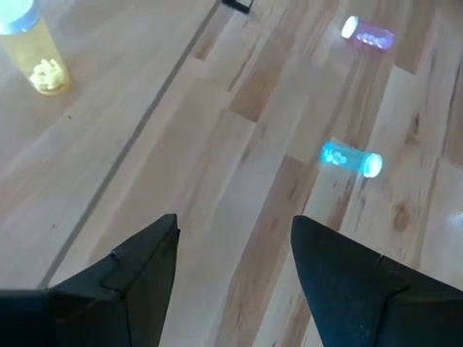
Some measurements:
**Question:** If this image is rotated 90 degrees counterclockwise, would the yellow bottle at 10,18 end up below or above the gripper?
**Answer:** below

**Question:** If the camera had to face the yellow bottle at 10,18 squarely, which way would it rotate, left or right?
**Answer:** left

